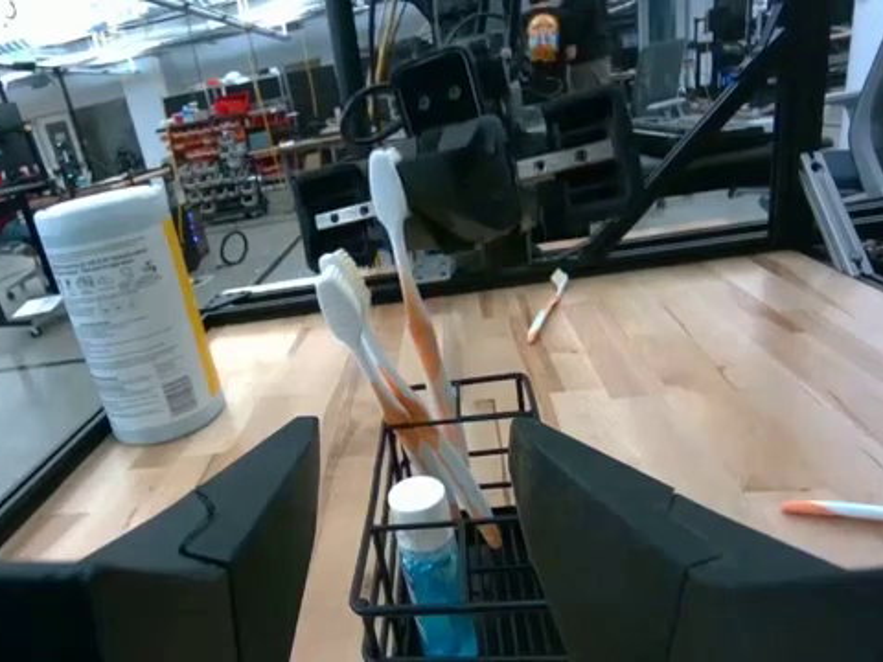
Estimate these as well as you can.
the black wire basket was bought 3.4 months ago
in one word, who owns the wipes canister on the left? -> unknown
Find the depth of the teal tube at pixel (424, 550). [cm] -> around 23.4 cm
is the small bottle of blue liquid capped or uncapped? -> capped
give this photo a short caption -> robot gripper over a toiletry basket
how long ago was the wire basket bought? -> 3.4 months ago
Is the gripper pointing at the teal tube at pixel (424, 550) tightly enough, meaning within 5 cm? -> no
